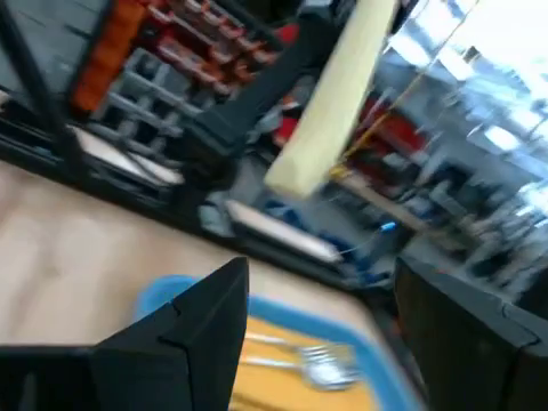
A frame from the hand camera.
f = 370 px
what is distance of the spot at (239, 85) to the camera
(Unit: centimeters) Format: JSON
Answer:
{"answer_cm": 205.1}
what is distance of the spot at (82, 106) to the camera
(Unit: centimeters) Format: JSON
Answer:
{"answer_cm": 220.9}
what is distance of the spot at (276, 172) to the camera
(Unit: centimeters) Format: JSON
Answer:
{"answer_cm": 13.1}
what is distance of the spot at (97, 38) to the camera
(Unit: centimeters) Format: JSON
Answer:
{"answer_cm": 205.0}
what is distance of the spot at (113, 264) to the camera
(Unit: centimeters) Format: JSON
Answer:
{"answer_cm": 38.7}
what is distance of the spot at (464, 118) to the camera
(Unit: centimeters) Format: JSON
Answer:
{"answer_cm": 452.7}
